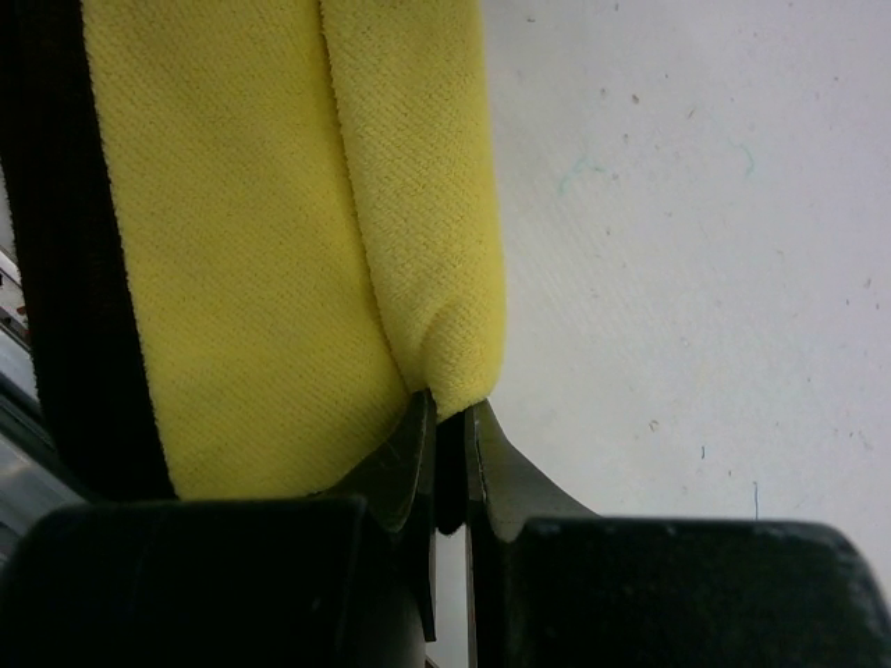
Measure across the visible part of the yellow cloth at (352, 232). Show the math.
Real size ≈ 8.7 cm
Edge pixels: (124, 253), (495, 220)
Size in the image = sqrt((495 - 124)^2 + (253 - 220)^2) = 372 px
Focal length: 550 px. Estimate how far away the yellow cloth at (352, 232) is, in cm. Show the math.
Distance = focal length * real size / size in the image = 550 * 8.7 / 372 = 12.9 cm
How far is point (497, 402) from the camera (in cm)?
17.8
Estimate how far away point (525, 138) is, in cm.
18.1
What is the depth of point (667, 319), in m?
0.212
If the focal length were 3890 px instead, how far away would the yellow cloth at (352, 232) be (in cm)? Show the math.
Distance = focal length * real size / size in the image = 3890 * 8.7 / 372 = 91.0 cm
